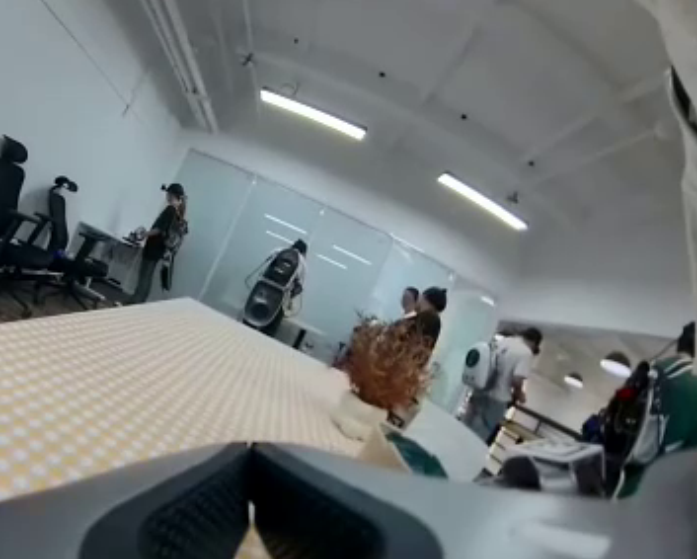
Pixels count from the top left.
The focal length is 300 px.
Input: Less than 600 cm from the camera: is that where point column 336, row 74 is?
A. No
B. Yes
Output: B
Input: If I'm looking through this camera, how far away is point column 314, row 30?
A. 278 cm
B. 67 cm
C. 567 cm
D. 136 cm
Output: A
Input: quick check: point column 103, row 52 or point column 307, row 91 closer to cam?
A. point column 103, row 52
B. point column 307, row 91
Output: A
